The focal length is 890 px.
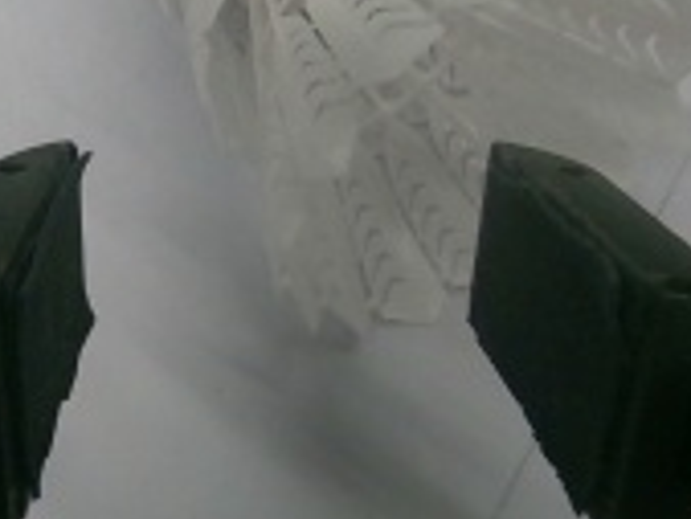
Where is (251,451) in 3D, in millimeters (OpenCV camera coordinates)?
(-14, 28, 133)

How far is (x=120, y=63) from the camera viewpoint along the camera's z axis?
6.48 inches

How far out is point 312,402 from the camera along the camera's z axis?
5.38 inches

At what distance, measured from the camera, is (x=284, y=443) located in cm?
13.4

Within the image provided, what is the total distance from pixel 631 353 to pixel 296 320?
0.07 m

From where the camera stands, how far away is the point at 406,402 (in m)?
0.14

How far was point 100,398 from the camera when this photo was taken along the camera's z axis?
0.449 feet

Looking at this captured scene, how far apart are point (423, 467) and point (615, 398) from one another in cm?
5.8

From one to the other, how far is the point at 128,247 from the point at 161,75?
0.04 m

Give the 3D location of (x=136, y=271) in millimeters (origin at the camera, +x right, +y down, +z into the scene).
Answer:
(-35, 2, 146)

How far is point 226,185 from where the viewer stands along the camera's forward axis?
152 millimetres

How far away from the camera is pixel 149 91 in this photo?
0.16 meters

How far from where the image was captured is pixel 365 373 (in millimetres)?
138

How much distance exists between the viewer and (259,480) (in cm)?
13.1

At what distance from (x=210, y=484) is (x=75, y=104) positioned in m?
0.07

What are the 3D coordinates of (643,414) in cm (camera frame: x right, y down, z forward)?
(2.4, 1.2, 7.8)
